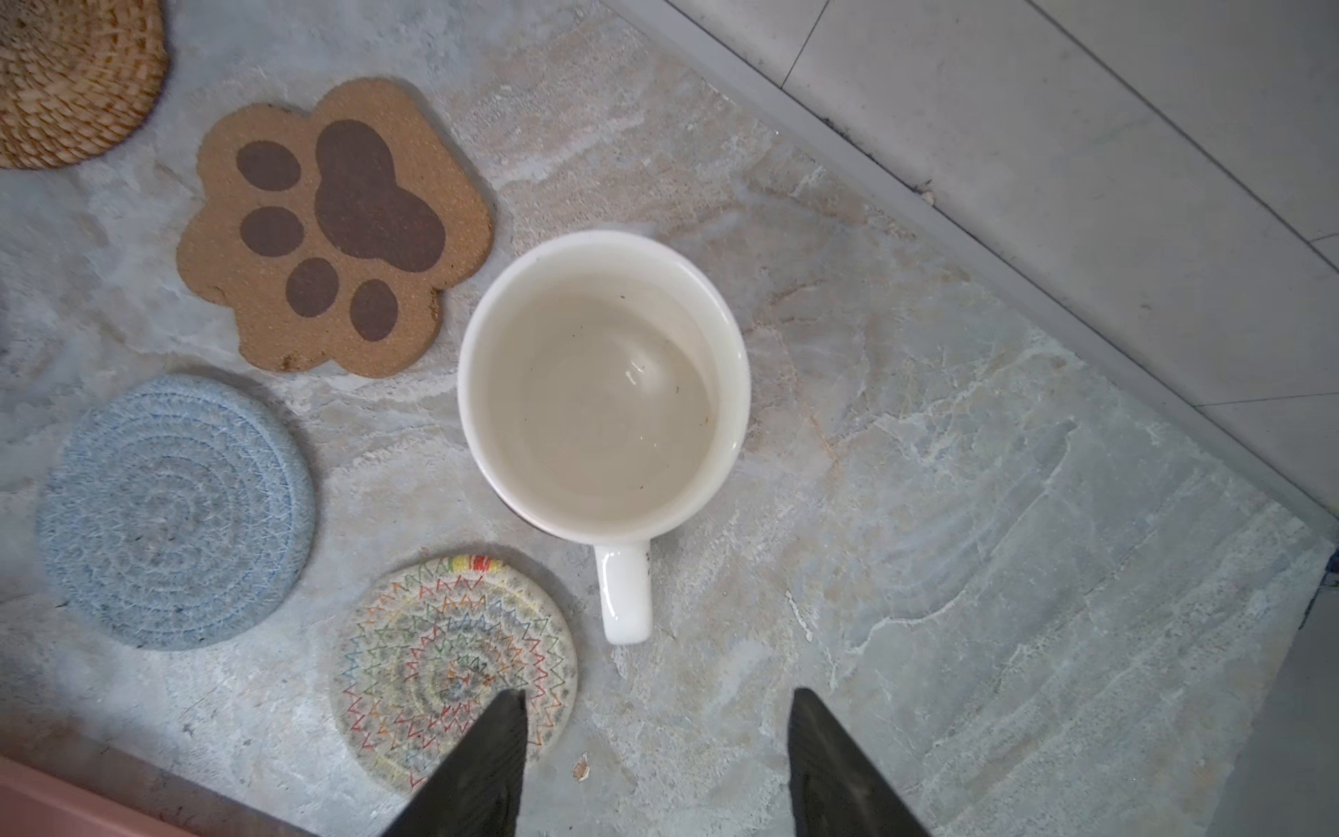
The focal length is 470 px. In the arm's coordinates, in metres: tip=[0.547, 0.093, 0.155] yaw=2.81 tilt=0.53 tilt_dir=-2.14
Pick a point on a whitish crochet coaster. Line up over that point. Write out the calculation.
Whitish crochet coaster: pixel (457, 632)
Where the gripper would land: (617, 632)
Error right in the picture ~ -0.067 m
Error up in the picture ~ -0.022 m
Picture right, in the arm's axes = (cos(yaw), sin(yaw)) = (cos(2.81), sin(2.81)) = (-0.946, 0.326)
Picture up, in the arm's axes = (-sin(yaw), cos(yaw)) = (-0.326, -0.946)
Move = error right * picture right + error up * picture up = -0.067 * (-0.946, 0.326) + (-0.022) * (-0.326, -0.946) = (0.071, -0.001) m
Goal = tip + move = (0.547, 0.093) + (0.071, -0.001) = (0.618, 0.092) m
Distance to move = sqrt(0.071**2 + (-0.001)**2) = 0.071 m
Already lined up (within 0.02 m)? 0.071 >= 0.02, so no
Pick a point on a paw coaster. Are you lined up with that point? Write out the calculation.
Paw coaster: pixel (341, 222)
Where the gripper would land: (617, 632)
Error right in the picture ~ -0.114 m
Error up in the picture ~ 0.148 m
Picture right, in the arm's axes = (cos(yaw), sin(yaw)) = (cos(2.81), sin(2.81)) = (-0.946, 0.326)
Picture up, in the arm's axes = (-sin(yaw), cos(yaw)) = (-0.326, -0.946)
Move = error right * picture right + error up * picture up = -0.114 * (-0.946, 0.326) + 0.148 * (-0.326, -0.946) = (0.060, -0.177) m
Goal = tip + move = (0.547, 0.093) + (0.060, -0.177) = (0.607, -0.084) m
Distance to move = sqrt(0.060**2 + (-0.177)**2) = 0.187 m
Lined up (within 0.02 m)? 0.187 >= 0.02, so no
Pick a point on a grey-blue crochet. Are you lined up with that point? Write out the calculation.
Grey-blue crochet: pixel (178, 503)
Where the gripper would land: (617, 632)
Error right in the picture ~ -0.179 m
Error up in the picture ~ 0.036 m
Picture right, in the arm's axes = (cos(yaw), sin(yaw)) = (cos(2.81), sin(2.81)) = (-0.946, 0.326)
Picture up, in the arm's axes = (-sin(yaw), cos(yaw)) = (-0.326, -0.946)
Move = error right * picture right + error up * picture up = -0.179 * (-0.946, 0.326) + 0.036 * (-0.326, -0.946) = (0.158, -0.092) m
Goal = tip + move = (0.547, 0.093) + (0.158, -0.092) = (0.705, 0.001) m
Distance to move = sqrt(0.158**2 + (-0.092)**2) = 0.183 m
Lined up (within 0.02 m)? 0.183 >= 0.02, so no
